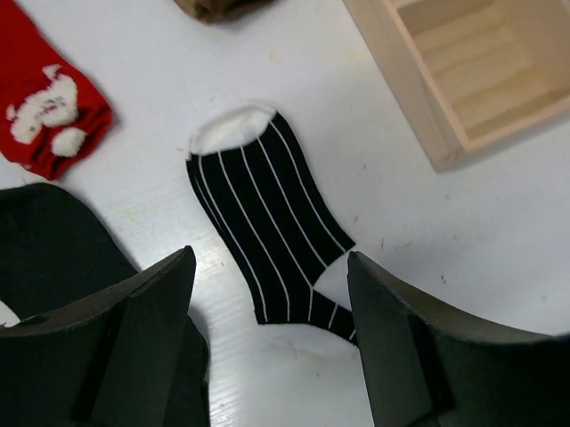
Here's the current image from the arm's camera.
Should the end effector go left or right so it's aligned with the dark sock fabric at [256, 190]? Left!
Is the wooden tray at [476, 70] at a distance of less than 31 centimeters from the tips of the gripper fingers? Yes.
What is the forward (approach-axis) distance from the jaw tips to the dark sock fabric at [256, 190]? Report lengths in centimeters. Roughly 9.9 centimeters.
